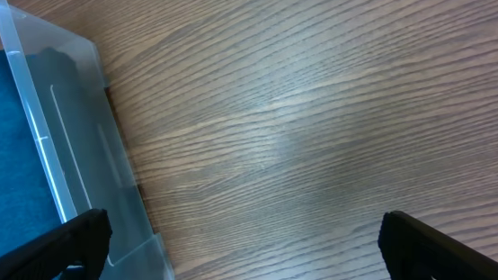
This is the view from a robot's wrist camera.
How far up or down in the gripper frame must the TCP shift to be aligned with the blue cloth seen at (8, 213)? down by 12.1 centimetres
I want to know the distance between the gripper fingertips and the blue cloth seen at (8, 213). 28.5 centimetres
